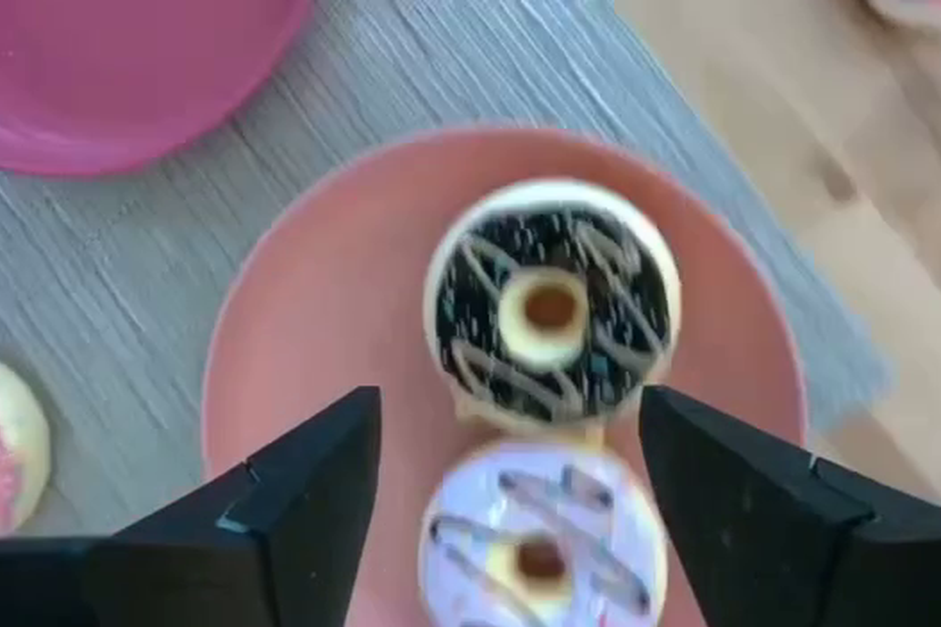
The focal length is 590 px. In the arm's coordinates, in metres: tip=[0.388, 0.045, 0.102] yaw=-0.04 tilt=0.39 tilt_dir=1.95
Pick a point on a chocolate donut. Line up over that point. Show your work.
Chocolate donut: at (552, 322)
Where the gripper would land: (542, 381)
Offset right in the image ≈ 0.002 m
Offset up in the image ≈ 0.018 m
Image right, in the arm's axes = (cos(yaw), sin(yaw)) = (cos(-0.04), sin(-0.04)) = (0.999, -0.040)
Image up, in the arm's axes = (-sin(yaw), cos(yaw)) = (0.040, 0.999)
Move = offset right × image right + offset up × image up = 0.002 × (0.999, -0.040) + 0.018 × (0.040, 0.999) = (0.003, 0.018) m
Goal = tip + move = (0.388, 0.045) + (0.003, 0.018) = (0.391, 0.063) m
Distance to move = √(0.003² + 0.018²) = 0.018 m
Lined up to begin with (within 0.02 m)? 0.018 < 0.02, so yes
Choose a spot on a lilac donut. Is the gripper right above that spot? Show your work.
Lilac donut: at (541, 554)
Where the gripper would land: (542, 381)
Offset right in the image ≈ 0.000 m
Offset up in the image ≈ -0.054 m
Image right, in the arm's axes = (cos(yaw), sin(yaw)) = (cos(-0.04), sin(-0.04)) = (0.999, -0.040)
Image up, in the arm's axes = (-sin(yaw), cos(yaw)) = (0.040, 0.999)
Move = offset right × image right + offset up × image up = 0.000 × (0.999, -0.040) + (-0.054) × (0.040, 0.999) = (-0.002, -0.054) m
Goal = tip + move = (0.388, 0.045) + (-0.002, -0.054) = (0.386, -0.009) m
Distance to move = √((-0.002)² + (-0.054)²) = 0.054 m
Lined up (within 0.02 m)? 0.054 ≥ 0.02, so no
